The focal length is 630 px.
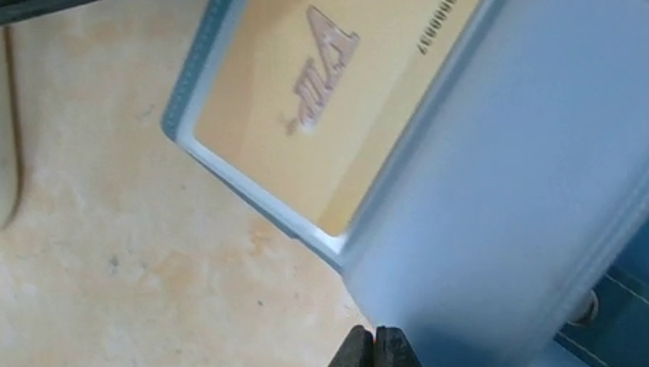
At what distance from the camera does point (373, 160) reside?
0.548ft

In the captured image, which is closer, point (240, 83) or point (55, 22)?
point (240, 83)

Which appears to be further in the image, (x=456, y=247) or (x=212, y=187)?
(x=212, y=187)

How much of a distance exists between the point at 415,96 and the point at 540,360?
0.07 metres

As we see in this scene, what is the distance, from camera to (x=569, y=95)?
0.392 feet

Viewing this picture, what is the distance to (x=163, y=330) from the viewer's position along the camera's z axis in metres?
0.24

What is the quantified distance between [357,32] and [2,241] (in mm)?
237

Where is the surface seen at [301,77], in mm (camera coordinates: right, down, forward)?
(-6, -28, 173)

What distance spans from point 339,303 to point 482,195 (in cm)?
7.2

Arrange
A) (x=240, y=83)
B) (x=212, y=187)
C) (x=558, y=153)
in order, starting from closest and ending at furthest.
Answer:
(x=558, y=153), (x=240, y=83), (x=212, y=187)

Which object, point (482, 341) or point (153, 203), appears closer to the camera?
point (482, 341)

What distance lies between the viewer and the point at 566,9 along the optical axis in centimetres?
12.3

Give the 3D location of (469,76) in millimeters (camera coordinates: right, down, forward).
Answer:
(33, -24, 141)

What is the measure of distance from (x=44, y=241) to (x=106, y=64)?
0.09m

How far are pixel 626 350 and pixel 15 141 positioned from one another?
0.925 feet

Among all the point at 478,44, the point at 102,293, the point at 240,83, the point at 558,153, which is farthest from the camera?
the point at 102,293

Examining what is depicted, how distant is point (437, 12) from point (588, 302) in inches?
3.04

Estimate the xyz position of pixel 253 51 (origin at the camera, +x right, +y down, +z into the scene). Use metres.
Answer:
(-0.018, -0.035, 0.178)

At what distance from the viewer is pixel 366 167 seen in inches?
6.63

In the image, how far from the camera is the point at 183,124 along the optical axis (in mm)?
193

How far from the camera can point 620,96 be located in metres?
0.11

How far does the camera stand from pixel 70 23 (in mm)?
276

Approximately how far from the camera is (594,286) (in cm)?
12.1
